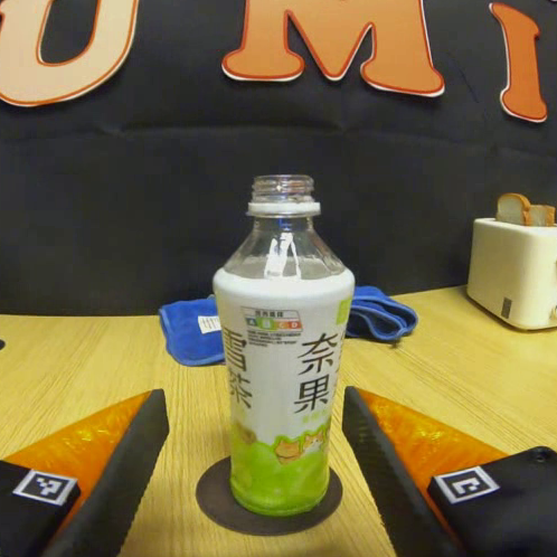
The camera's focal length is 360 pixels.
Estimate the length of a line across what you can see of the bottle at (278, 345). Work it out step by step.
Physical size ≈ 4.5 cm
Endpoints: (224, 345), (341, 345)
Size in pixels = 341 - 224 = 117 px
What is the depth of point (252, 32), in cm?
41.4
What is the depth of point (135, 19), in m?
0.402
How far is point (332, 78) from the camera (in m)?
0.437
